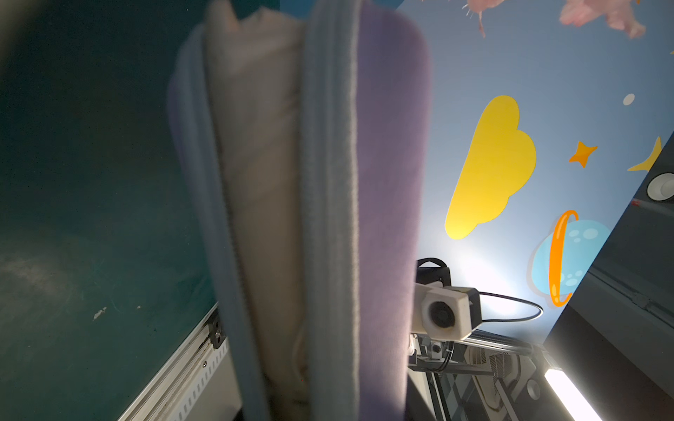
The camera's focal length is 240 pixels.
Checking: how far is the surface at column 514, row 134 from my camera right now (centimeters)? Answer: Around 63.2 cm
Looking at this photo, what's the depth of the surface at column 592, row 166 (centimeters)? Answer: Around 65.9 cm
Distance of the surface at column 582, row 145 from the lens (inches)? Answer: Around 25.1 in
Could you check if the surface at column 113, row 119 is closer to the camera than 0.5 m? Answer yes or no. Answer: Yes
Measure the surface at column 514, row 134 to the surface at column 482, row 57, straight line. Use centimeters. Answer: Around 20.7 cm
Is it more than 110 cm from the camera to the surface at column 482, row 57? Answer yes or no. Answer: No
